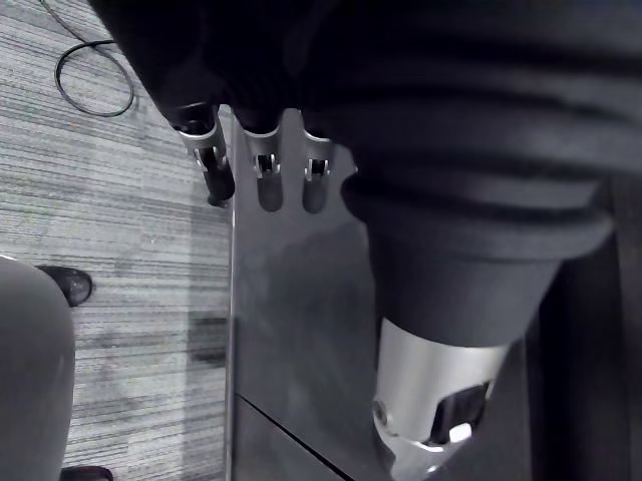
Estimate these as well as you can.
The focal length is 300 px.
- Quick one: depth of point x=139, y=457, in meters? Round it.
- 0.55 meters
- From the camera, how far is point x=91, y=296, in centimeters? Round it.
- 54 centimeters
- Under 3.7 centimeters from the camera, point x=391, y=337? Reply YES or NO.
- NO
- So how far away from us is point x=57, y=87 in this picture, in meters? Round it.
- 0.54 meters
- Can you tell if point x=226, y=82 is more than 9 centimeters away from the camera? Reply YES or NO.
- NO
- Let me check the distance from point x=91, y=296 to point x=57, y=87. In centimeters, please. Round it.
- 38 centimeters
